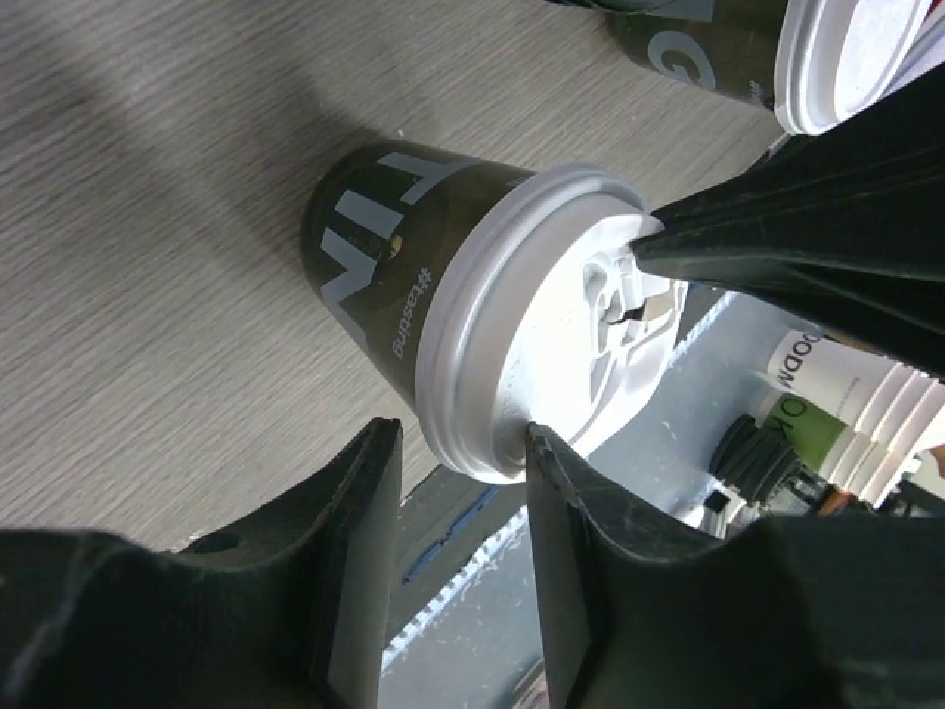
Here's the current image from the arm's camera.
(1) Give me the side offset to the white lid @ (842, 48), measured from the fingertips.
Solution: Roughly 11.9 centimetres to the right for the white lid @ (842, 48).
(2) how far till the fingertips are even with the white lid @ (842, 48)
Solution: Roughly 10.6 centimetres.
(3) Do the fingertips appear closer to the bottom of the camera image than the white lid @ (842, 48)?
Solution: Yes.
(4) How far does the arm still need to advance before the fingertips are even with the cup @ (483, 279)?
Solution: Estimated 1.1 centimetres.
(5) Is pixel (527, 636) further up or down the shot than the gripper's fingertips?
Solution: Pixel (527, 636) is further down in the shot.
